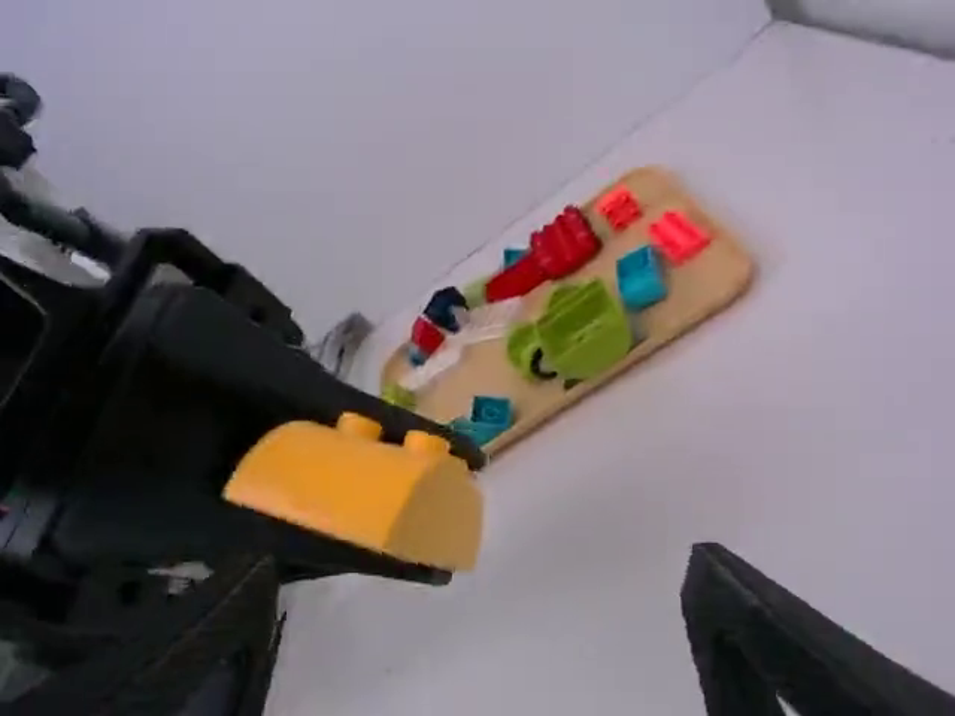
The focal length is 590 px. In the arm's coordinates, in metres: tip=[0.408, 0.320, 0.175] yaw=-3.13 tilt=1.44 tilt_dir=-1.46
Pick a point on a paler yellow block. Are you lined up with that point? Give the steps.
Paler yellow block: at (406, 500)
Going straight down, the gripper lands: below the image
Gap right in the image ≈ -0.003 m
Gap up in the image ≈ 0.007 m
Image right, in the arm's axes = (cos(yaw), sin(yaw)) = (cos(-3.13), sin(-3.13)) = (-1.000, -0.012)
Image up, in the arm's axes = (-sin(yaw), cos(yaw)) = (0.012, -1.000)
Move = gap right × image right + gap up × image up = -0.003 × (-1.000, -0.012) + 0.007 × (0.012, -1.000) = (0.003, -0.007) m
Target = tip + move = (0.408, 0.320) + (0.003, -0.007) = (0.411, 0.313) m
Length of the move = √(0.003² + (-0.007)²) = 0.008 m
Lined up (within 0.02 m)? 0.008 < 0.02, so yes
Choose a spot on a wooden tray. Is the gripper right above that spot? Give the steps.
Wooden tray: at (714, 276)
Going straight down, the gripper lands: below the image
Gap right in the image ≈ 0.067 m
Gap up in the image ≈ 0.334 m
Image right, in the arm's axes = (cos(yaw), sin(yaw)) = (cos(-3.13), sin(-3.13)) = (-1.000, -0.012)
Image up, in the arm's axes = (-sin(yaw), cos(yaw)) = (0.012, -1.000)
Move = gap right × image right + gap up × image up = 0.067 × (-1.000, -0.012) + 0.334 × (0.012, -1.000) = (-0.063, -0.335) m
Target = tip + move = (0.408, 0.320) + (-0.063, -0.335) = (0.345, -0.015) m
Length of the move = √((-0.063)² + (-0.335)²) = 0.341 m
Lined up (within 0.02 m)? 0.341 ≥ 0.02, so no
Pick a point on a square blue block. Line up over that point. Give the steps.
Square blue block: at (642, 284)
Going straight down, the gripper lands: below the image
Gap right in the image ≈ 0.021 m
Gap up in the image ≈ 0.352 m
Image right, in the arm's axes = (cos(yaw), sin(yaw)) = (cos(-3.13), sin(-3.13)) = (-1.000, -0.012)
Image up, in the arm's axes = (-sin(yaw), cos(yaw)) = (0.012, -1.000)
Move = gap right × image right + gap up × image up = 0.021 × (-1.000, -0.012) + 0.352 × (0.012, -1.000) = (-0.017, -0.352) m
Target = tip + move = (0.408, 0.320) + (-0.017, -0.352) = (0.391, -0.032) m
Length of the move = √((-0.017)² + (-0.352)²) = 0.352 m
Lined up before the move (within 0.02 m)? 0.352 ≥ 0.02, so no
